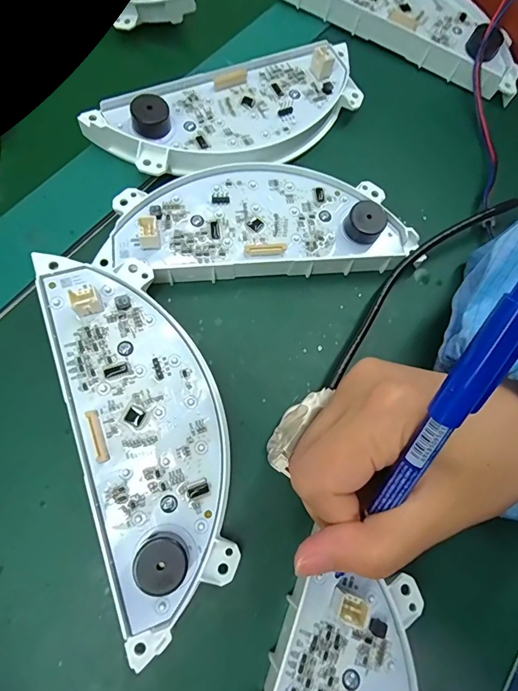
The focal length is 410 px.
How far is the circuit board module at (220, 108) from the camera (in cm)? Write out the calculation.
Opposite edges: (82, 135), (350, 64)
Real span ≈ 16.4 cm
Span in the image = √((350 - 82)² + (135 - 64)²) = 277 px
Distance from the camera = focal length · real span / span in the image = 410 · 16.4 / 277 = 24.3 cm
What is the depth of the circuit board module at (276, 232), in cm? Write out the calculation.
Opposite edges: (95, 257), (419, 236)
Real span ≈ 18.5 cm
Span in the image = √((419 - 95)² + (257 - 236)²) = 325 px
Distance from the camera = focal length · real span / span in the image = 410 · 18.5 / 325 = 23.3 cm
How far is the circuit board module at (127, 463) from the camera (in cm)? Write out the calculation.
Opposite edges: (37, 253), (141, 672)
Real span ≈ 20.0 cm
Span in the image = √((141 - 37)² + (672 - 253)²) = 432 px
Distance from the camera = focal length · real span / span in the image = 410 · 20.0 / 432 = 19.0 cm
